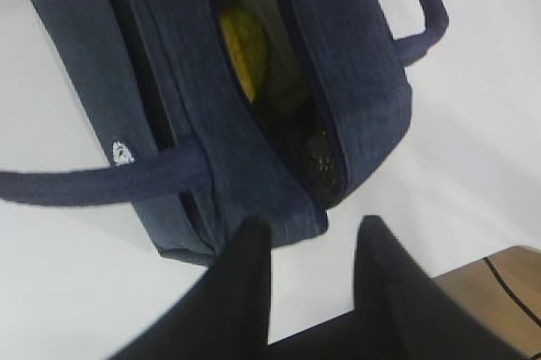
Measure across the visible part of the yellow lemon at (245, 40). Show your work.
Physical size ≈ 4.9 cm
Endpoints: (235, 6), (260, 87)
Size in pixels = √((260 − 235)² + (87 − 6)²) = 85 px
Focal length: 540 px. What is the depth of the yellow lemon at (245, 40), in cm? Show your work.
Distance from the camera = focal length × physical size ÷ size in pixels = 540 × 4.9 ÷ 85 = 31.1 cm
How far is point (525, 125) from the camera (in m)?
0.52
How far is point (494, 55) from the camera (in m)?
0.52
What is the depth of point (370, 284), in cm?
9.6
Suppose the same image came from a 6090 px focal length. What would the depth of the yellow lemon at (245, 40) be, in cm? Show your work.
Distance from the camera = focal length × physical size ÷ size in pixels = 6090 × 4.9 ÷ 85 = 351.1 cm
